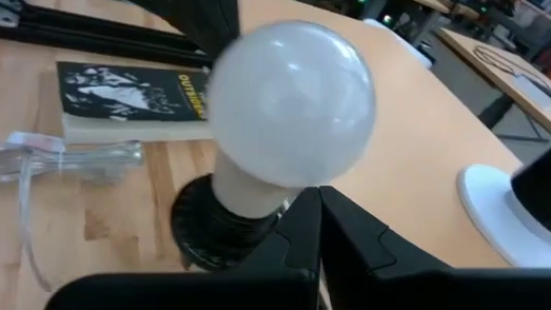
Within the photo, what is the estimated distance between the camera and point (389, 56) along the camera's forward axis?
3.455 ft

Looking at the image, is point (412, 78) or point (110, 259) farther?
point (412, 78)

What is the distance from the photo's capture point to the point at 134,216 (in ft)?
1.190

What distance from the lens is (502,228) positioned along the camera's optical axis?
582 millimetres

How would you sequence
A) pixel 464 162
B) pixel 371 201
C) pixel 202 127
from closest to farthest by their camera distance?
pixel 202 127, pixel 371 201, pixel 464 162

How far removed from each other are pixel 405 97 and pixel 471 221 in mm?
384

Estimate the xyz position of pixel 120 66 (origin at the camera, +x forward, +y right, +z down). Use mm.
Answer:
(496, -220, -126)

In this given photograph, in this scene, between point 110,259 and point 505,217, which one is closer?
point 110,259

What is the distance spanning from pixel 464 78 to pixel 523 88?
2.437 m

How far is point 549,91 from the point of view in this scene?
1368 mm

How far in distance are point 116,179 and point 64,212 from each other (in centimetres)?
6.0

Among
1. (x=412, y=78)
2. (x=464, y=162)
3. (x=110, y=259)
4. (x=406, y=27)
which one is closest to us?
(x=110, y=259)

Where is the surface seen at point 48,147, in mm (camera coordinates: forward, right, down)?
(380, -243, -9)

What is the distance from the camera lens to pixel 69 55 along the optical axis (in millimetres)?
491

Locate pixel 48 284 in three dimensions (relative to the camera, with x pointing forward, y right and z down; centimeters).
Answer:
(29.4, -18.5, 10.6)

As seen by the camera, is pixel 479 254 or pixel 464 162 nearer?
pixel 479 254

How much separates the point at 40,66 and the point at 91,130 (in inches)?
5.62

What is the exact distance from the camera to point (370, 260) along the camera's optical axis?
63 mm

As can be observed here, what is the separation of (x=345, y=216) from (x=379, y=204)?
0.474 meters

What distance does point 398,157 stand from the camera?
0.648 m

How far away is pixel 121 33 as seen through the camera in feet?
1.808

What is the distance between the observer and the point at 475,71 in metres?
1.311

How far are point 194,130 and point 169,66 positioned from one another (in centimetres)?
16.1
